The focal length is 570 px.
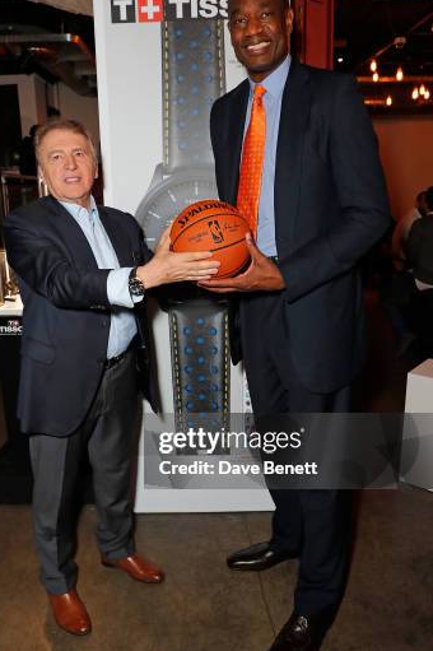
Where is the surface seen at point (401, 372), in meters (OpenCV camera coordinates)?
(1.58, 0.40, 4.89)

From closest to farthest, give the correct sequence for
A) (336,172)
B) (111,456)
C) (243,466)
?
(336,172) → (111,456) → (243,466)

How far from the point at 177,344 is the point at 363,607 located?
4.18 feet

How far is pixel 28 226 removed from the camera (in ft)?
5.91

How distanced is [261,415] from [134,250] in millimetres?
760

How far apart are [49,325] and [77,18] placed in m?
6.71

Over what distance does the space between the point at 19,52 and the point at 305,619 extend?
8.29 m

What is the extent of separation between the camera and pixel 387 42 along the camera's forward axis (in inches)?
331

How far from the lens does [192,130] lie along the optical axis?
2.36 metres

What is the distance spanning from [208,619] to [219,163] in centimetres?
166

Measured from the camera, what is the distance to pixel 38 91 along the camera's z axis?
10.2 meters

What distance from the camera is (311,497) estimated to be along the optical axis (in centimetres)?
187

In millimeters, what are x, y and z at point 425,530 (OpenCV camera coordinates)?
(968, 948, 2657)

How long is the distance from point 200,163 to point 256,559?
1.67 m

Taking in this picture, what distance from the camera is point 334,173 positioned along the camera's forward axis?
5.38ft

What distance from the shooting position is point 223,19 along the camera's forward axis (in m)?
2.26

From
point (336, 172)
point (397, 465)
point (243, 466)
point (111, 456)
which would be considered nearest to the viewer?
point (336, 172)

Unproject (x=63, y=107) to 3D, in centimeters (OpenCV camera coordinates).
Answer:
(-304, -431, 1115)

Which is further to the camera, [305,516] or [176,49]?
[176,49]

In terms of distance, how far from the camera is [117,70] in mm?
2300

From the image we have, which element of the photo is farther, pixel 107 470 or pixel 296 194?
pixel 107 470

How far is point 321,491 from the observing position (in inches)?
73.3

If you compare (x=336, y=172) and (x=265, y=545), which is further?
(x=265, y=545)
